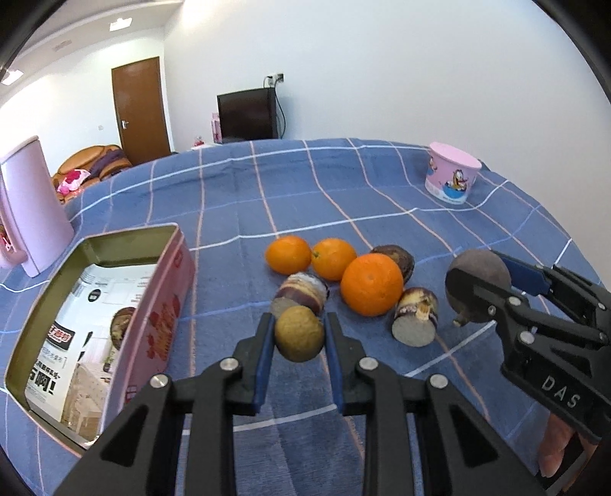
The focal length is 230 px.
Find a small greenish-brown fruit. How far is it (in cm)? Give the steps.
Position in the image: (298, 331)
Edges: (299, 305), (299, 362)
Size in the image = 362 - 305 = 57 px
Actual size ~ 2.8 cm
Depth = focal length * actual size / size in the image = 230 * 2.8 / 57 = 11.3 cm
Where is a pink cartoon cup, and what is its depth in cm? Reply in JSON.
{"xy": [453, 171], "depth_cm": 29.8}
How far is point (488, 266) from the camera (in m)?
0.10
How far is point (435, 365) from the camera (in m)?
0.13
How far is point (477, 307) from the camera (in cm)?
9.8
